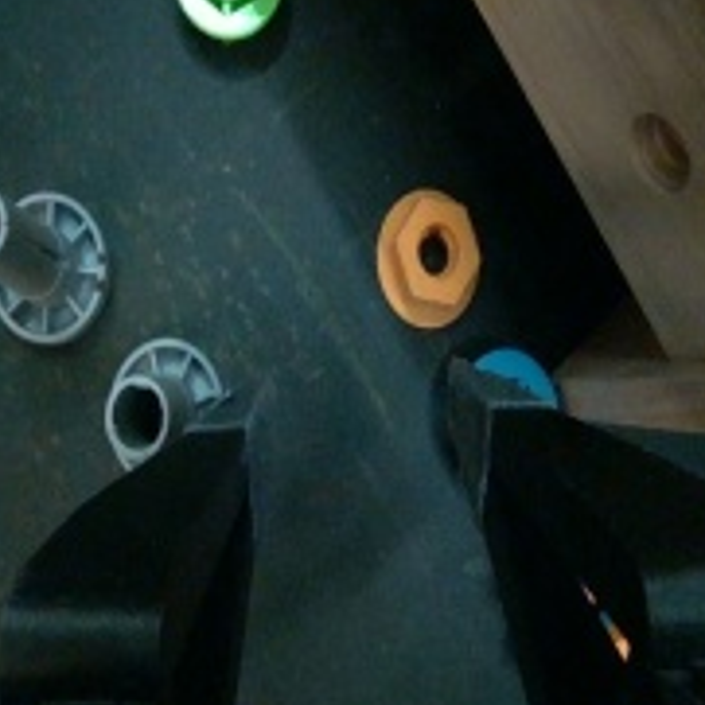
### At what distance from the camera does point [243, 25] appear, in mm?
About 181mm.

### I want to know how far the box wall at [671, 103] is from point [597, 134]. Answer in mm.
About 21mm.

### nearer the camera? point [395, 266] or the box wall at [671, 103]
The box wall at [671, 103].

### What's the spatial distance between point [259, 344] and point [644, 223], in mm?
About 108mm.

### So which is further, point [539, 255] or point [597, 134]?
Point [539, 255].

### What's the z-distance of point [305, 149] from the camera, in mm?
About 193mm.

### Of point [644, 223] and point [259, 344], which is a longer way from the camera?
Point [259, 344].

